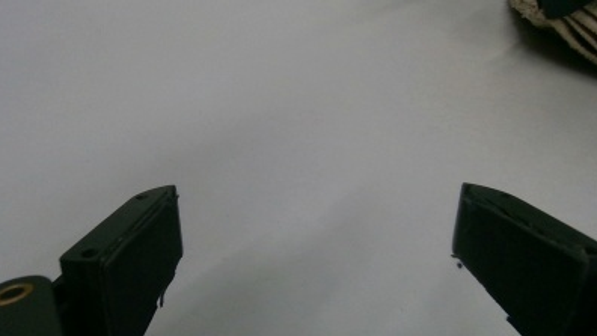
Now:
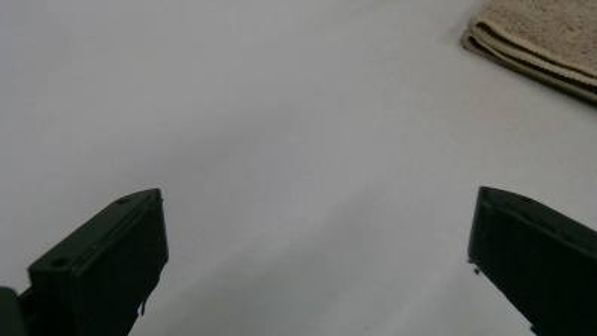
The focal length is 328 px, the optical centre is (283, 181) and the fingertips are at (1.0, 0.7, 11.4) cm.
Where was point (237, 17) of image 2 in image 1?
[257, 15]
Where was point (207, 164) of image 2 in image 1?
[221, 161]
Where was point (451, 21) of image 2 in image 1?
[465, 20]
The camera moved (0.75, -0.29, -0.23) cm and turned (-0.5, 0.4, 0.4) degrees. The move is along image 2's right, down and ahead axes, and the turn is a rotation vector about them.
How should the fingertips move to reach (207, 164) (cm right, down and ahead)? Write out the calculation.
Same point in image 1: (221, 161)
Lens distortion: small, but there's too little parallax to triangulate reliably
Depth by eye ≈ 16.2 cm
Right of the camera = (x - centre x) × depth / focal length = (207 - 283) × 16.2 / 328 = -3.8 cm
Down from the camera = (y - centre y) × depth / focal length = (164 - 181) × 16.2 / 328 = -0.8 cm
From the fingertips = (right, down, depth) - fingertips = (-3.8, -0.8, 16.2) - (1.0, 0.7, 11.4) = (-4.8, -1.5, 4.8) cm
Is that point where the fingertips would close? no
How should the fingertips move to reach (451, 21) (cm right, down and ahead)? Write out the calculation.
Same point in image 1: (465, 20)
Lens distortion: small
With the camera's turn undone = (465, 20) rotated by (0.5, -0.4, -0.4) degrees = (462, 16)
Parallax in x = 462 - 451 = 11 px
Pixels from centre = 462 - 283 = 179 px
Depth = (focal length × move right - pixels from centre × move ahead) / parallax = (328 × 0.75 - 179 × (-0.23)) / 11 = (246 - (-41.17)) / 11 = 287.17 / 11 = 26.1 cm
Right of the camera = (x - centre x) × depth / focal length = (451 - 283) × 26.1 / 328 = 13.4 cm
Down from the camera = (y - centre y) × depth / focal length = (21 - 181) × 26.1 / 328 = -12.7 cm
From the fingertips = (right, down, depth) - fingertips = (13.4, -12.7, 26.1) - (1.0, 0.7, 11.4) = (12.4, -13.4, 14.7) cm
Is that point where the fingertips would close? no
